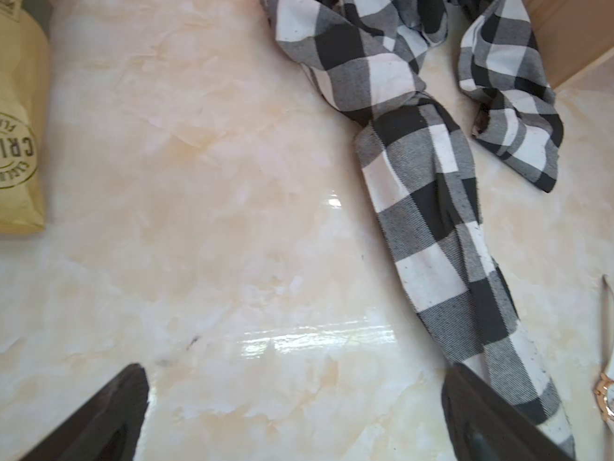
(1) Which way is the strap located at <613, 368> from the gripper, left or right?
Solution: right
(2) Before grasping the watch located at <613, 401>, what lateral and vertical alignment move is needed in centimetres? Roughly is fine. Just the number. Use signs: + is right and down.
Solution: [29, 19]
(3) Approach-axis distance from fingertips to the watch located at <613, 401>, please. Give it in centimetres. Roughly is fine. Just the number.
Solution: 11
(4) Teleop check — nudging the hand 7cm forward, would it still be short of the strap located at <613, 368>? Return a boolean.
Solution: true
